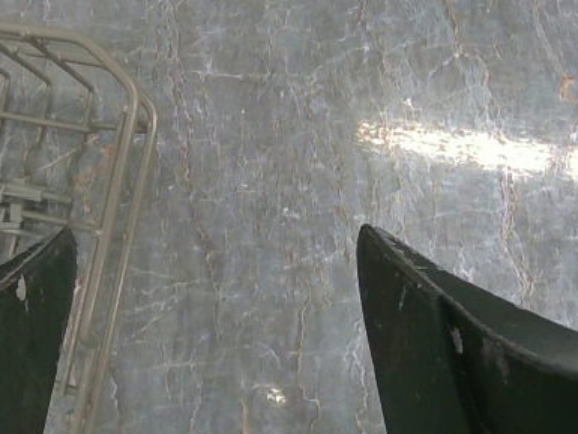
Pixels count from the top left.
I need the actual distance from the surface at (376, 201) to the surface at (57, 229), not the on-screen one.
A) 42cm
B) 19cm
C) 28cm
B)
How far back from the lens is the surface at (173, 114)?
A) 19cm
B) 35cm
B)
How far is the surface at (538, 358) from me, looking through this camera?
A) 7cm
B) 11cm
A)
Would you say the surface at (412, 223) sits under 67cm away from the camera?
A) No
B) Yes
B)
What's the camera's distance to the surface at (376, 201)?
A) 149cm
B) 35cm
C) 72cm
B)
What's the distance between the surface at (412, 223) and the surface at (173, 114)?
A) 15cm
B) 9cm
A)
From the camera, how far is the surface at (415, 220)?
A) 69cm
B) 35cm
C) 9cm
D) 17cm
B)
